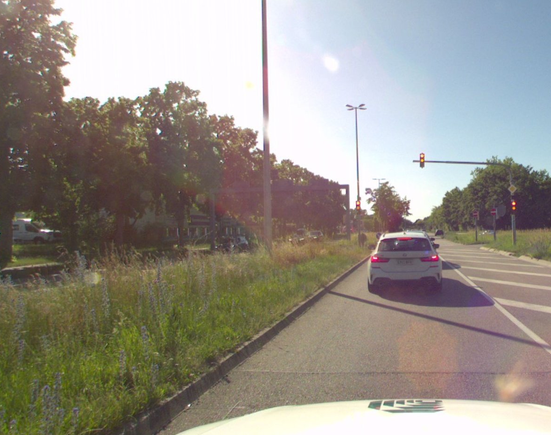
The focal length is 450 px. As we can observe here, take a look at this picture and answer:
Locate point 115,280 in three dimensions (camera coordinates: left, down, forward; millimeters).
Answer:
(2270, 948, 7737)

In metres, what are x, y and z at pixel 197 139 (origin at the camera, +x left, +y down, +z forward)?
(7.03, -7.69, 49.29)

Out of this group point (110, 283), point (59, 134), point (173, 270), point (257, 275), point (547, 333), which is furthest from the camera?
point (59, 134)

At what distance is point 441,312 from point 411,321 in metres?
0.96

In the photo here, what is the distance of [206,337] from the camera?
573cm

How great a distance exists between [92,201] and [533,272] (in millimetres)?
31935

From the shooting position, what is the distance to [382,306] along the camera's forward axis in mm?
8811

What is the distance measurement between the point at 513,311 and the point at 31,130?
2862 centimetres

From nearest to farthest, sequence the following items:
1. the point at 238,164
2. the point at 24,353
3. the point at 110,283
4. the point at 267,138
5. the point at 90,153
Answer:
the point at 24,353, the point at 110,283, the point at 267,138, the point at 90,153, the point at 238,164

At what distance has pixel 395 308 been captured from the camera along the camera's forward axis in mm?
8417

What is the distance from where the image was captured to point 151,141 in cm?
4140

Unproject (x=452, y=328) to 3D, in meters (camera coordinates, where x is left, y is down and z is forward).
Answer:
(-2.66, 1.67, 6.41)

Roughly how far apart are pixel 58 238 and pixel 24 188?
16.2 meters

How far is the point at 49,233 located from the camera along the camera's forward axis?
46502 millimetres

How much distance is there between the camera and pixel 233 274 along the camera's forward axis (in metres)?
10.5

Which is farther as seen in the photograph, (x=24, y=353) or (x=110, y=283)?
(x=110, y=283)

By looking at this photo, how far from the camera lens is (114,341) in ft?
19.1

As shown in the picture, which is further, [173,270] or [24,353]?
[173,270]

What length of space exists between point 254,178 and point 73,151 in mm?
37370

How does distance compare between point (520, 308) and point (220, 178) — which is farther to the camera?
point (220, 178)

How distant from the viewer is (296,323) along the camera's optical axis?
25.3ft

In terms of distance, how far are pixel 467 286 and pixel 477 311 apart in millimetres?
3508

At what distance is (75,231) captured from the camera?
4756 cm
